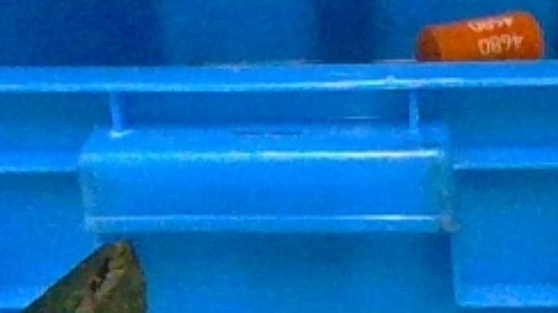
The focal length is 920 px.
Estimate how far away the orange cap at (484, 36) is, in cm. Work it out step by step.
Real size: about 8.3 cm
Opposite edges: (419, 36), (543, 36)
Size in the image = 543 - 419 = 124 px
Depth = focal length * real size / size in the image = 920 * 8.3 / 124 = 61.6 cm
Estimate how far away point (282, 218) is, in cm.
25.3
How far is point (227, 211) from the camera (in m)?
0.254
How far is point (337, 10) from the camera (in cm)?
67.6
